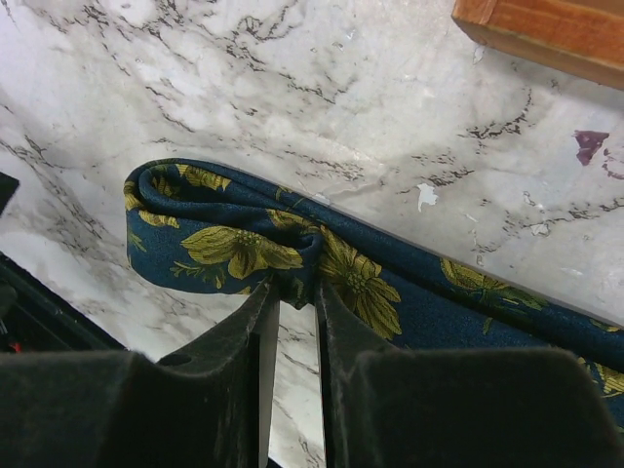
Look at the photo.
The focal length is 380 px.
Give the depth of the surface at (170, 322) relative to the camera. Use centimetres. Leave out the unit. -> 21.2
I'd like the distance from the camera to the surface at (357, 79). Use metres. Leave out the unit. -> 0.124
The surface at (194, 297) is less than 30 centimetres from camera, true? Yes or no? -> Yes
